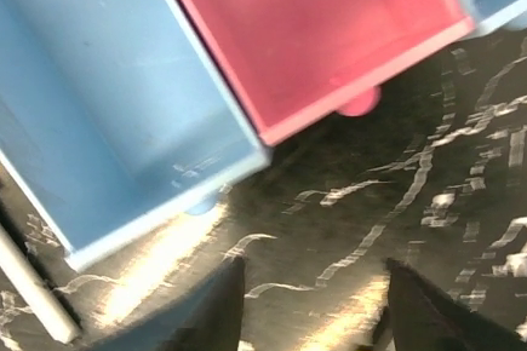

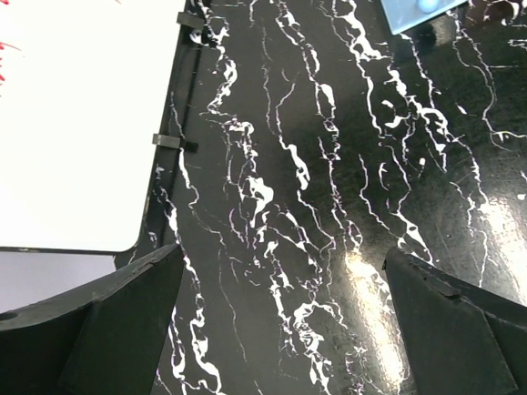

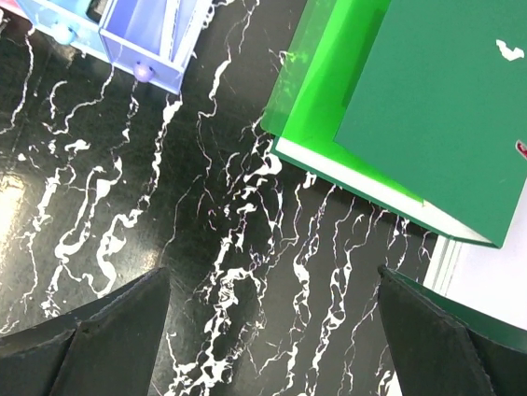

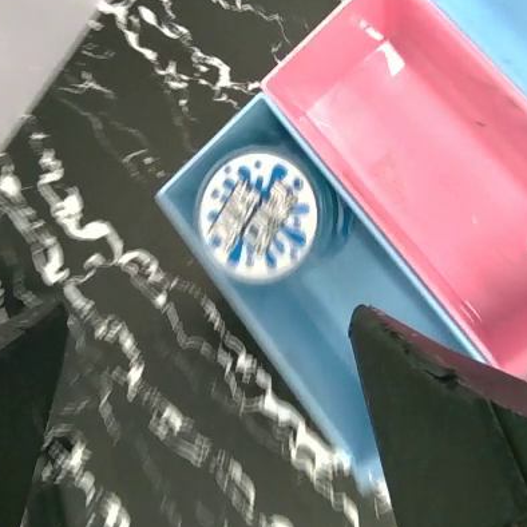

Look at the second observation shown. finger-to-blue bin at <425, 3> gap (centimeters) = 28.1
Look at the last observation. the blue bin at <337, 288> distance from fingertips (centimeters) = 16.5
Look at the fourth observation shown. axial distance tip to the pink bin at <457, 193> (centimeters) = 11.8
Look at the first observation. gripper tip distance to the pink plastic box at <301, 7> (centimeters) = 12.3
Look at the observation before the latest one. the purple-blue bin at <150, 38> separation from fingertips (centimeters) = 35.0
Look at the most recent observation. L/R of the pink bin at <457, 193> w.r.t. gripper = right
